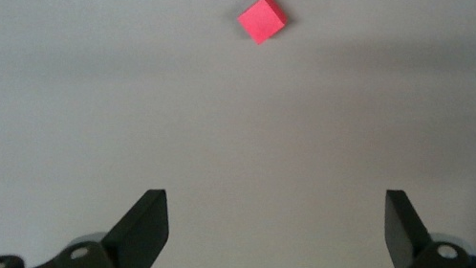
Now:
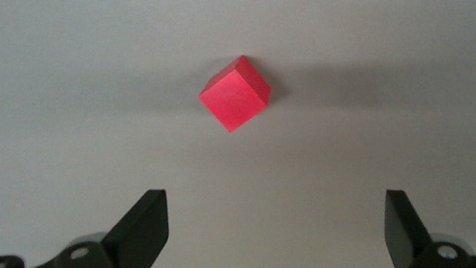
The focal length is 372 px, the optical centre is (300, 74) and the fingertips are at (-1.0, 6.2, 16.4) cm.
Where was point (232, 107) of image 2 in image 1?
[259, 26]
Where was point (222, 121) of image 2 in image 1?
[251, 35]
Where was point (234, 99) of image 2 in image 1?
[262, 19]
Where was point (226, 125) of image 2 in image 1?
[254, 39]
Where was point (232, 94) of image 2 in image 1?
[261, 15]
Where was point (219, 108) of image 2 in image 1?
[249, 26]
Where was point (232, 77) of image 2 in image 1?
[259, 6]
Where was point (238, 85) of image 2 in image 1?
[264, 12]
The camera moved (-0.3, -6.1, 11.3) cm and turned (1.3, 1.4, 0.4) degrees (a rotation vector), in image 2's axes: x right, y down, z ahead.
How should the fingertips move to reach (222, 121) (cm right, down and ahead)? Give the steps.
In image 1: (251, 35)
Lens distortion: small
With the camera's turn undone = (251, 35) rotated by (-1.3, -1.4, -0.4) degrees = (242, 44)
Parallax in y = 44 - 121 = -77 px
Pixels from centre = 44 - 74 = -30 px
Depth = (focal length × move down - pixels from centre × move ahead) / parallax = (372 × (-6.1) - (-30) × 11.3) / (-77) = (-2269.2 - (-339)) / (-77) = -1930.2 / (-77) = 25.1 cm
Right of the camera = (x - centre x) × depth / focal length = (222 - 300) × 25.1 / 372 = -5.3 cm
Down from the camera = (y - centre y) × depth / focal length = (121 - 74) × 25.1 / 372 = 3.2 cm
Offset = (right, down, depth) - fingertips = (-5.3, 3.2, 25.1) - (-1.0, 6.2, 16.4) = (-4.3, -3.0, 8.7) cm
Would the fingertips close on that exact spot? no
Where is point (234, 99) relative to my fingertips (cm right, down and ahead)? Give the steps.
In image 1: (262, 19)
Lens distortion: small
With the camera's turn undone = (262, 19) rotated by (-1.3, -1.4, -0.4) degrees = (253, 28)
Parallax in y = 28 - 99 = -71 px
Pixels from centre = 28 - 74 = -46 px
Depth = (focal length × move down - pixels from centre × move ahead) / parallax = (372 × (-6.1) - (-46) × 11.3) / (-71) = (-2269.2 - (-519.8)) / (-71) = -1749.4 / (-71) = 24.6 cm
Right of the camera = (x - centre x) × depth / focal length = (234 - 300) × 24.6 / 372 = -4.4 cm
Down from the camera = (y - centre y) × depth / focal length = (99 - 74) × 24.6 / 372 = 1.7 cm
Offset = (right, down, depth) - fingertips = (-4.4, 1.7, 24.6) - (-1.0, 6.2, 16.4) = (-3.4, -4.5, 8.2) cm
Would the fingertips close on that exact spot? no
